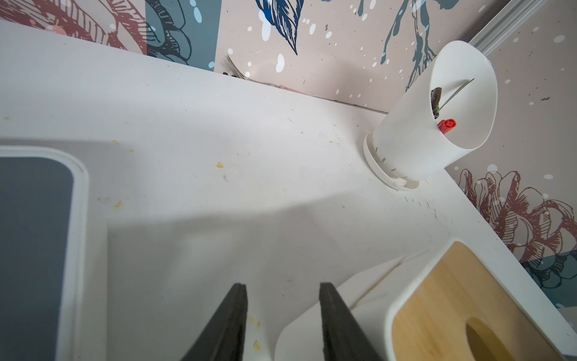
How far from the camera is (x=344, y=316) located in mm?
72

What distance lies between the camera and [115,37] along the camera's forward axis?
0.819ft

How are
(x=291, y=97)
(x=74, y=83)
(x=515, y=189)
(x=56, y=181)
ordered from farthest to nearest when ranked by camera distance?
(x=515, y=189) > (x=291, y=97) > (x=74, y=83) > (x=56, y=181)

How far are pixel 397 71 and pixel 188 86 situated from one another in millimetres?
508

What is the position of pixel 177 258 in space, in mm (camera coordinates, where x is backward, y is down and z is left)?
(-146, 55, 78)

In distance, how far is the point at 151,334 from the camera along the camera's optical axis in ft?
0.392

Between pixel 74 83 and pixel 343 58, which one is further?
pixel 343 58

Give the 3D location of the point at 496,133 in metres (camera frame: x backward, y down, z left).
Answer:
(-0.480, -0.095, -0.502)

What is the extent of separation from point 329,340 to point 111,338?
12.0 cm

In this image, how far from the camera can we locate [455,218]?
383 millimetres

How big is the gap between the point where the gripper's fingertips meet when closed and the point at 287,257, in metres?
0.092

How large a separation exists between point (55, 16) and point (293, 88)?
32.3 cm

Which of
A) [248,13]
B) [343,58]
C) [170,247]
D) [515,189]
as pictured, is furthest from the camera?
[515,189]

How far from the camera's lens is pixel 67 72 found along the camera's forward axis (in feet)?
0.614

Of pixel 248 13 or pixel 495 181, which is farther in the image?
pixel 495 181

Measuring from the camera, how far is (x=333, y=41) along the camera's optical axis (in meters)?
0.387

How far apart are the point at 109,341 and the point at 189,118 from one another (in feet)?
0.601

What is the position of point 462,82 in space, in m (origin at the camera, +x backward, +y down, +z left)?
(-0.300, -0.131, -0.264)

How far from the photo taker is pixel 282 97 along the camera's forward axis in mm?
339

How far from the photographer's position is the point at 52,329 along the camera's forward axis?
0.220ft

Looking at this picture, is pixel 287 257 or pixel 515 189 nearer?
pixel 287 257

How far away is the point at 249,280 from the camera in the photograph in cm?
16.0

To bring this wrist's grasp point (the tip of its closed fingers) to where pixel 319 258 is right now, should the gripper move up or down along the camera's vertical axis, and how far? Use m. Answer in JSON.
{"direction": "down", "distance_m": 0.025}

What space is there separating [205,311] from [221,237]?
49 mm

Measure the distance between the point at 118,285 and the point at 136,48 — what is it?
10.91 inches

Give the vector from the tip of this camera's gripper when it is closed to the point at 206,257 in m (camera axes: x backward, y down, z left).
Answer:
(-0.060, 0.008, 0.060)

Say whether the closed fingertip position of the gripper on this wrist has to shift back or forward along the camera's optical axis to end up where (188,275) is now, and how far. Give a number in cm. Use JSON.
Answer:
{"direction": "forward", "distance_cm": 4.8}
